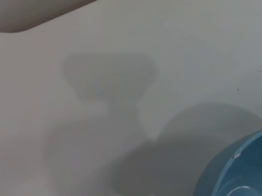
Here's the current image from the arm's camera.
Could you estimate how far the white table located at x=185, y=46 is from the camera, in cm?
Around 32.0 cm.
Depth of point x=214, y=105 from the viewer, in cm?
Around 29.7 cm.
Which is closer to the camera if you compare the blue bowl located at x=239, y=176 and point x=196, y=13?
The blue bowl located at x=239, y=176.
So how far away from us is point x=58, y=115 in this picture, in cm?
Around 28.6 cm.
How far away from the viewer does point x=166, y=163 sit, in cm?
Around 27.5 cm.
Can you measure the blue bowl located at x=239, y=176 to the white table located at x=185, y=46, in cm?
Around 15.7 cm.
